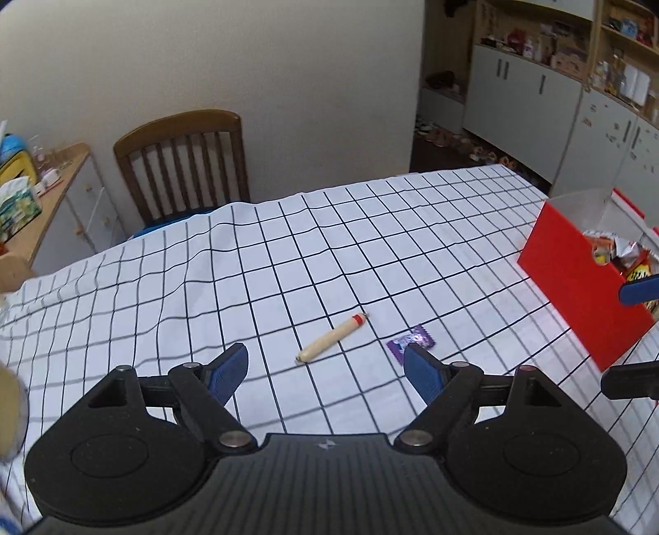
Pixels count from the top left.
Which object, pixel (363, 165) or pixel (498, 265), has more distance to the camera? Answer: pixel (363, 165)
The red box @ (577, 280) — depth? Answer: 28.6 cm
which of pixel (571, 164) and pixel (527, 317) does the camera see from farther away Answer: pixel (571, 164)
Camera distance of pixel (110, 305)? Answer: 34.0 cm
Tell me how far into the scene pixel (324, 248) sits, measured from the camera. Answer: 41.0 cm
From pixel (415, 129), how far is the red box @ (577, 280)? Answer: 272.7 cm
